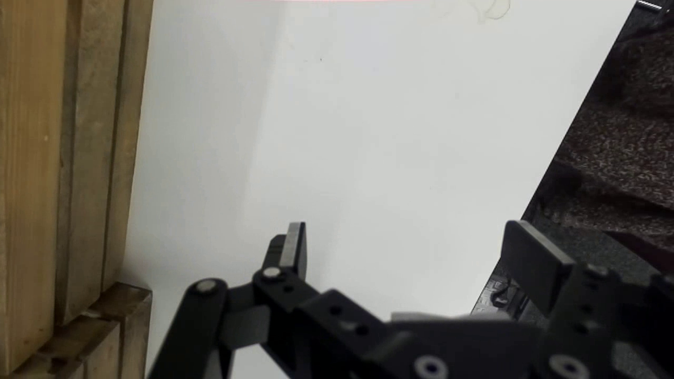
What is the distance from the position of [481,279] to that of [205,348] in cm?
35.6

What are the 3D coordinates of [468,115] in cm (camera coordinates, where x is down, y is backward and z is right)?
(-6.7, -32.7, 12.4)

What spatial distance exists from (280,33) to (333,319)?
28.5 centimetres

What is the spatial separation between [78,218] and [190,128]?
4.73 inches

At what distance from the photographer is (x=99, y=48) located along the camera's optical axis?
0.26 meters

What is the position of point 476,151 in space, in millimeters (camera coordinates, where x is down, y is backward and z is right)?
(-35, -337, 135)

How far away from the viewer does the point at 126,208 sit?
1.215 ft

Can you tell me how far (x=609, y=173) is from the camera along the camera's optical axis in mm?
374

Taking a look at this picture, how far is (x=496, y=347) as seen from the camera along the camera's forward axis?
0.08 meters

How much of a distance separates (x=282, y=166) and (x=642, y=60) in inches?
15.16

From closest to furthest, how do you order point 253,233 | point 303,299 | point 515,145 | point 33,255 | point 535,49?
point 303,299
point 33,255
point 535,49
point 515,145
point 253,233

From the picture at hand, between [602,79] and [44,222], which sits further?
[602,79]

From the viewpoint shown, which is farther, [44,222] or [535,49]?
[535,49]

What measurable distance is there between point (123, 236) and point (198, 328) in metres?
0.35

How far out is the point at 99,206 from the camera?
0.32 m

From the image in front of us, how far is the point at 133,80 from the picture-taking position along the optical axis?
1.037 feet

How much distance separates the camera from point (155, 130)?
1.142ft

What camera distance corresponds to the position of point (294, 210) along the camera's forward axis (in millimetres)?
367

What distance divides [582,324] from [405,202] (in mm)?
276

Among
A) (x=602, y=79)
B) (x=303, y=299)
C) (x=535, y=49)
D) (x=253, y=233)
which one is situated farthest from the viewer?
(x=602, y=79)

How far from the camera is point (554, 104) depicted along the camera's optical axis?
0.32 meters

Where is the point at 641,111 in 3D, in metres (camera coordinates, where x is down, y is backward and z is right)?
(-0.082, -0.380, 0.326)

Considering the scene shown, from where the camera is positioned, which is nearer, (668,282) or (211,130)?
(668,282)
